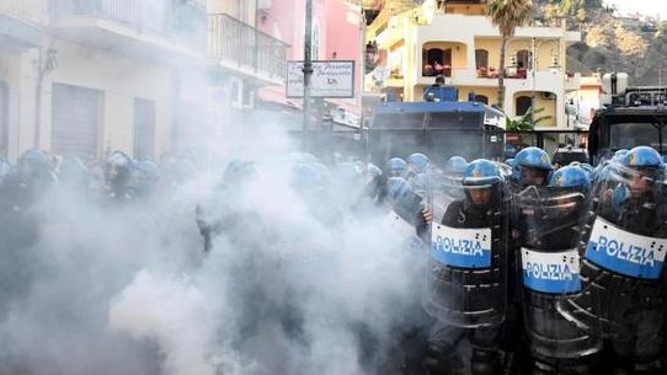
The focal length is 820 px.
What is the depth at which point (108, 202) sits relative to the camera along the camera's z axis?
27.0ft

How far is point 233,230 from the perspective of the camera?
18.5ft

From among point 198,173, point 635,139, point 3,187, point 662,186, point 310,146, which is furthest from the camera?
point 310,146

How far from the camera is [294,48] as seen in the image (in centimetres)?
2521

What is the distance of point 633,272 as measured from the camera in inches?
175

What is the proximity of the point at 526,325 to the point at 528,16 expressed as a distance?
118 ft

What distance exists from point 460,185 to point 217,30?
13.9m

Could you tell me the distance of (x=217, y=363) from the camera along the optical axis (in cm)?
492

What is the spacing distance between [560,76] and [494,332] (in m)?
40.4

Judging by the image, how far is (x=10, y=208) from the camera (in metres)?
6.90

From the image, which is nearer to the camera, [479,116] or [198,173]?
[198,173]

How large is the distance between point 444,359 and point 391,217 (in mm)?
1398

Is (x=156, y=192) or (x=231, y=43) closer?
(x=156, y=192)

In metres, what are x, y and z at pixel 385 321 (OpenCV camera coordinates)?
(0.35, 0.89, 5.49)

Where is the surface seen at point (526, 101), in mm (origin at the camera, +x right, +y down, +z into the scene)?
(10318, -4625, 44160)

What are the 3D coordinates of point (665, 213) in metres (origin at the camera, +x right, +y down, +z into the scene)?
(1.81, 0.14, 4.53)

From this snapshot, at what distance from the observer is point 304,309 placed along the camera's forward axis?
541 centimetres

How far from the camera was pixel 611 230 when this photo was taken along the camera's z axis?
14.7 feet

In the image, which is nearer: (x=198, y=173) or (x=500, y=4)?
(x=198, y=173)

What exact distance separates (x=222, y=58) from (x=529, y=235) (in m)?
13.6

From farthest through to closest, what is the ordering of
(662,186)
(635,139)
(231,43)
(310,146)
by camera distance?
(231,43), (310,146), (635,139), (662,186)

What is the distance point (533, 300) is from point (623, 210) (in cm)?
70

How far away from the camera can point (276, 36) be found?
24.1 m
